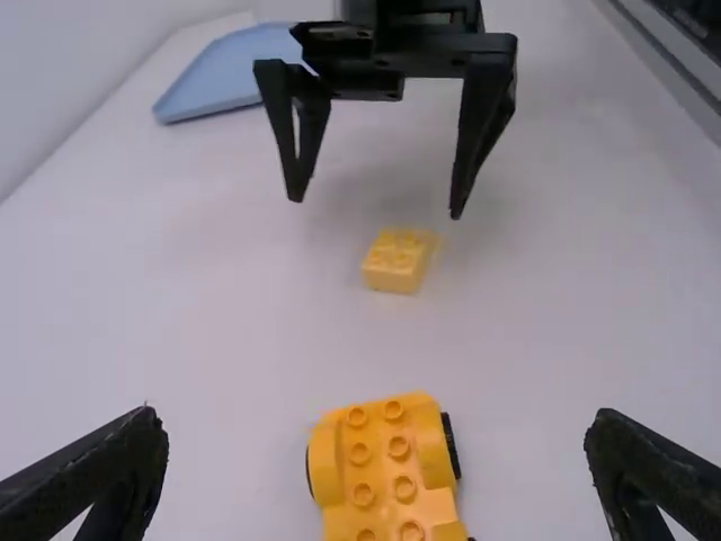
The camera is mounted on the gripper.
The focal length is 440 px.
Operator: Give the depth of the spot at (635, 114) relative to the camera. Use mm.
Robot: 329
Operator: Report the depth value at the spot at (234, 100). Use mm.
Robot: 497
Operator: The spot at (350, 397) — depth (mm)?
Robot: 223
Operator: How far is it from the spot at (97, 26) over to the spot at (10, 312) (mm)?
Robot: 550
